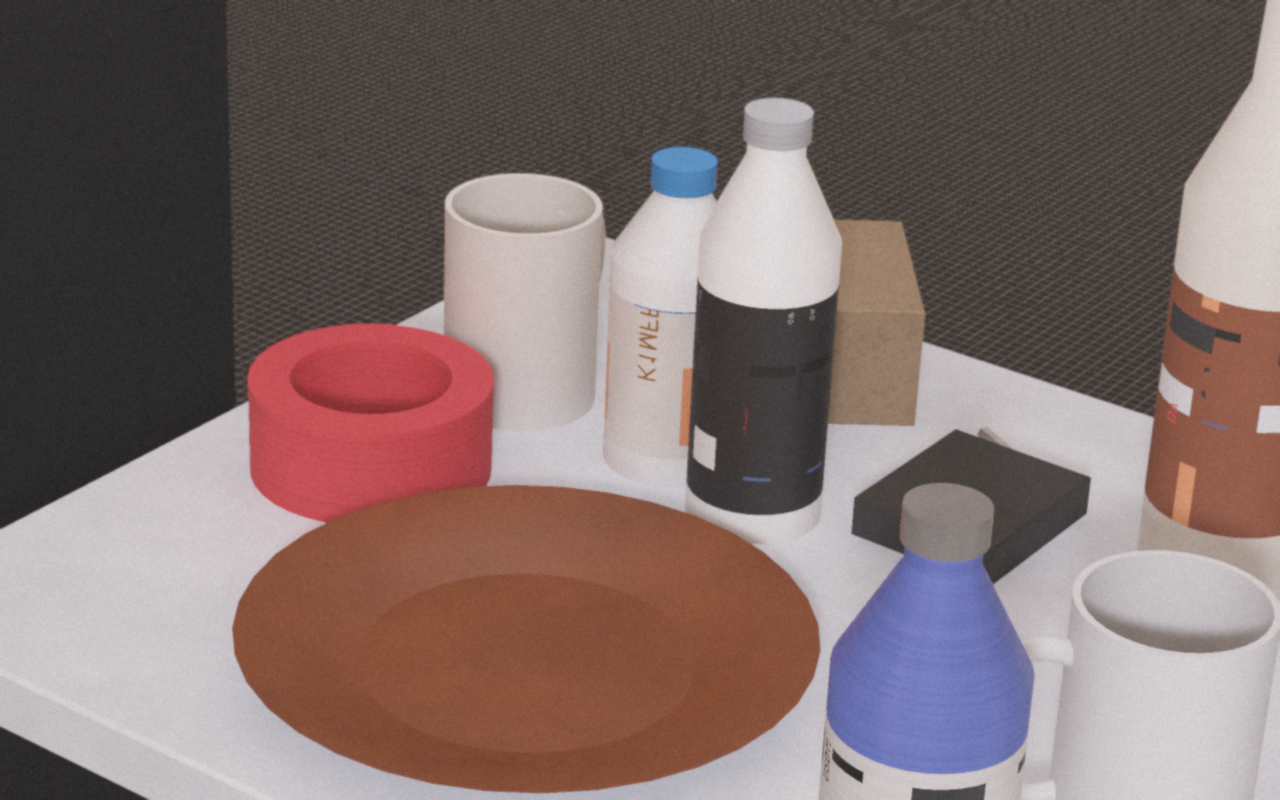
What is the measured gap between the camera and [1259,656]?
1.100 metres

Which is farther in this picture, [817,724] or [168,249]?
[168,249]

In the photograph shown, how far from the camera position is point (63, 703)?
123.7cm

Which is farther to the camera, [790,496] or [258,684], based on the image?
[790,496]

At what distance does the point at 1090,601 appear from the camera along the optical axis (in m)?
1.149

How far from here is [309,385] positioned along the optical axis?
143.0cm

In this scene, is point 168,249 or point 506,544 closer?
point 506,544

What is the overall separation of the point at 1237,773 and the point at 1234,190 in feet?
0.872

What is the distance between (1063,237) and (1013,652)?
2.361 meters

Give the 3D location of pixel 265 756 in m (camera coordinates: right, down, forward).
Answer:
(-0.150, 0.143, 1.206)

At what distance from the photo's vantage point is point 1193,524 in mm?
1321

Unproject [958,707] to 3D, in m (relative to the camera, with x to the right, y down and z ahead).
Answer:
(0.105, 0.101, 0.986)

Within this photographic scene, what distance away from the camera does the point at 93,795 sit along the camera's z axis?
192.4 cm

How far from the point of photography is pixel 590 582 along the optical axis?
52.38 inches

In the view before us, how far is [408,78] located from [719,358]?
238.2 cm

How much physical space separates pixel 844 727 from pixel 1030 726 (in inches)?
10.24

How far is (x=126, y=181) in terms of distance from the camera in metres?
1.776
